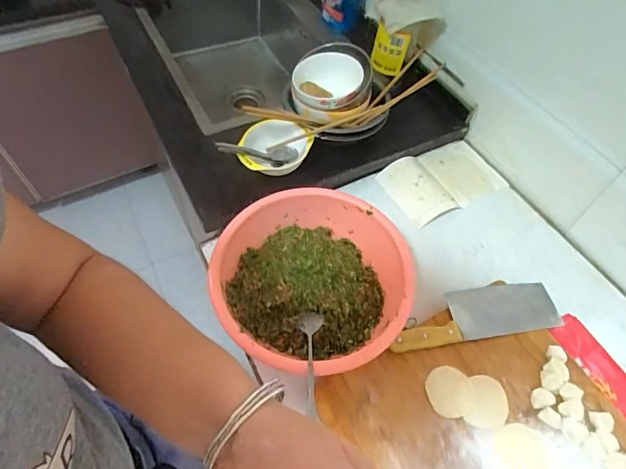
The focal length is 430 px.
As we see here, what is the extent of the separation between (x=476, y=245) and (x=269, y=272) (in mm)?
378

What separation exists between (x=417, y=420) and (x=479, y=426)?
8.3 cm

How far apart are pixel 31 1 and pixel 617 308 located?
5.237 feet

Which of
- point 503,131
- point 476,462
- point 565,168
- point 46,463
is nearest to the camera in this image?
point 46,463

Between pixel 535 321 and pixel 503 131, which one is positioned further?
pixel 503 131

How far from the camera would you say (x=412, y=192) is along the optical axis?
2.631 ft

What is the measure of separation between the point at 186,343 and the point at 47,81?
55.28 inches

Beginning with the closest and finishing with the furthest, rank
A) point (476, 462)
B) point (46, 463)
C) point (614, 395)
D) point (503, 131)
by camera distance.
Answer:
1. point (46, 463)
2. point (476, 462)
3. point (614, 395)
4. point (503, 131)

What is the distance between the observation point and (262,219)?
704 millimetres

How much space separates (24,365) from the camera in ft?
0.807

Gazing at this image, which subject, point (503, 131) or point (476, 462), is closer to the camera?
point (476, 462)

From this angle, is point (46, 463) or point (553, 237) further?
point (553, 237)

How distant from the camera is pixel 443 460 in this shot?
1.848 feet

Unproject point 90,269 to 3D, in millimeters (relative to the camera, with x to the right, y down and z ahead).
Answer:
(-171, 26, 335)

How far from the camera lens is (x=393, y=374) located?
615 mm

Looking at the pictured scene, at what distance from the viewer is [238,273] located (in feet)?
2.221

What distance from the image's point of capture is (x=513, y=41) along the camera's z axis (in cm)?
82.4

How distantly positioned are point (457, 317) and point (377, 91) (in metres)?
0.426

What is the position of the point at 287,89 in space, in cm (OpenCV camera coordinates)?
(-4.6, -26.9, 77.2)

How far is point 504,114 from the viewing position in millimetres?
838

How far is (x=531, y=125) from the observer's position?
0.801m

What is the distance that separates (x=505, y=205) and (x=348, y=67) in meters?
0.394

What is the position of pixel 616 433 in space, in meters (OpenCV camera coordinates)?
(0.403, 0.262, 0.576)
